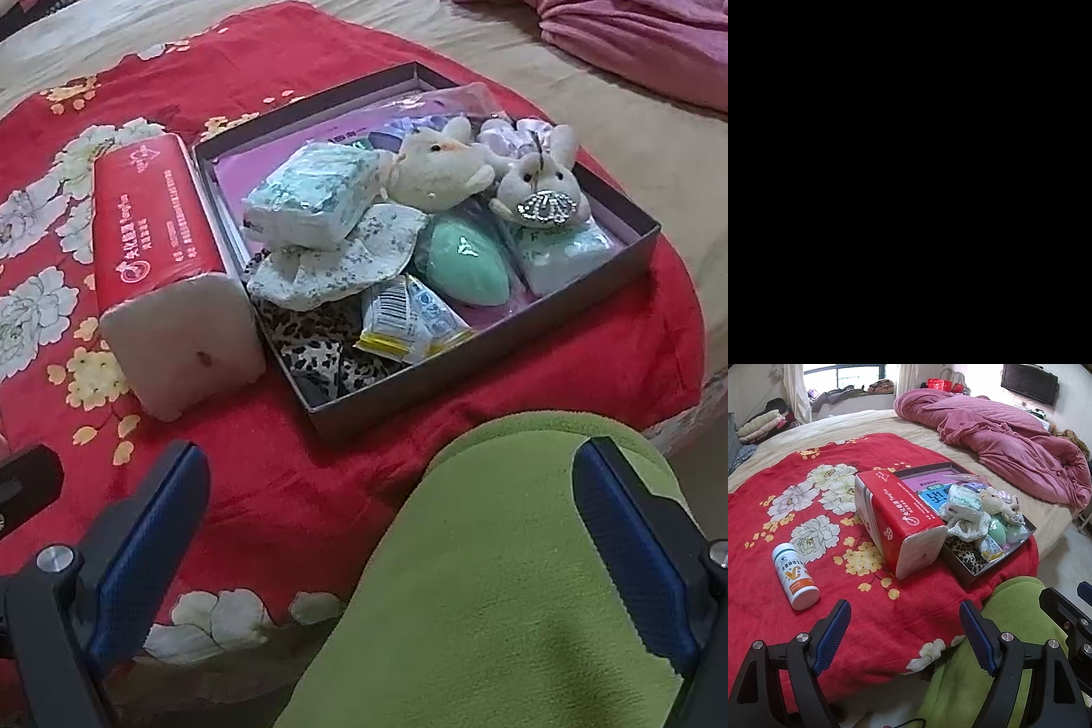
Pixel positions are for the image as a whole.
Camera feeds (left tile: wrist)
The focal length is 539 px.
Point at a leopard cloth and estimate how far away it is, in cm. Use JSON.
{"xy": [312, 357], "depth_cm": 25.6}
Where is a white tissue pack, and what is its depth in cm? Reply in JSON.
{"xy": [312, 195], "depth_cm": 25.1}
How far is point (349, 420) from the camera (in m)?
0.251
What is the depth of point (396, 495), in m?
0.251
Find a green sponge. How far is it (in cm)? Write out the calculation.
Location: (462, 261)
Opposite edges: (425, 241), (512, 288)
Apparent size = √((512 − 425)² + (288 − 241)²) = 99 px
True size ≈ 5.4 cm
Distance from the camera = focal length × true size ÷ apparent size = 539 × 5.4 ÷ 99 = 29.4 cm
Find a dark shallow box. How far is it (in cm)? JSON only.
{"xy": [635, 230], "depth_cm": 30.7}
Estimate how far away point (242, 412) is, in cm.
27.6
